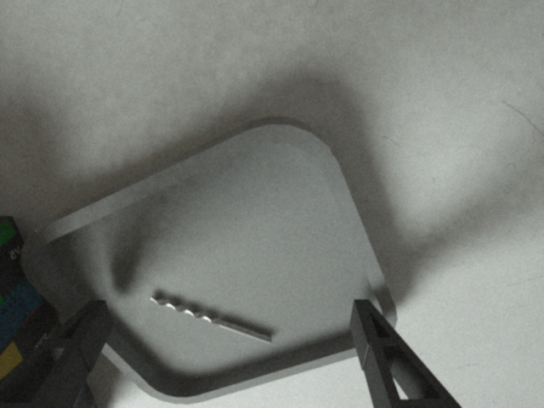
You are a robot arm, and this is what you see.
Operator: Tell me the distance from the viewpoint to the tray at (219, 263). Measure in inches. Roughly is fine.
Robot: The range from the camera to the tray at (219, 263) is 5 in.
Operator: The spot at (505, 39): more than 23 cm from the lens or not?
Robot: no
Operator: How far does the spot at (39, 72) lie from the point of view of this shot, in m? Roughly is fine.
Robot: Looking through the camera, the spot at (39, 72) is about 0.10 m away.
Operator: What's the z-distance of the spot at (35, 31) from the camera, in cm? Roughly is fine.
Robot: In this image, the depth of the spot at (35, 31) is roughly 9 cm.
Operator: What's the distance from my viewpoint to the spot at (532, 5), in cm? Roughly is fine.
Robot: The spot at (532, 5) lies at roughly 9 cm from the camera.
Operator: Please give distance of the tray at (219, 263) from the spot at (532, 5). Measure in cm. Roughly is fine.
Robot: The distance separating the tray at (219, 263) and the spot at (532, 5) is roughly 13 cm.
